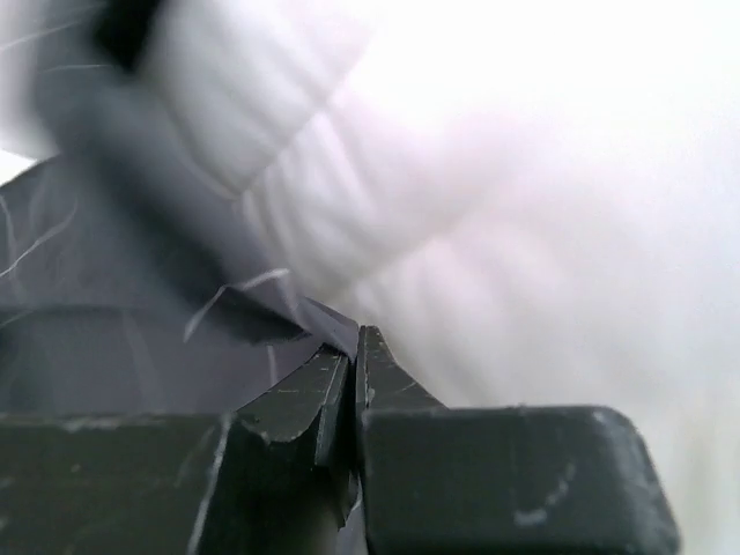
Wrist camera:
How far is pixel (280, 508) beyond pixel (448, 503) as seen from the camera?
Answer:
0.025 m
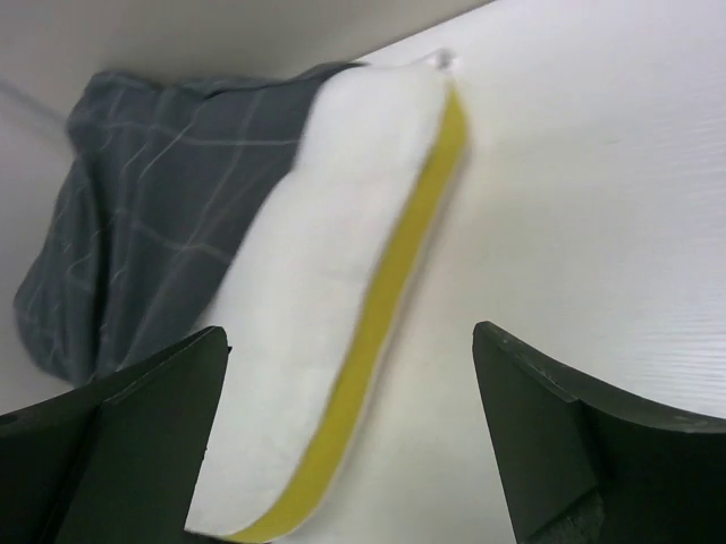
How far is pixel (471, 261) beyond pixel (385, 186) as seen from the camera?
Answer:
0.043 m
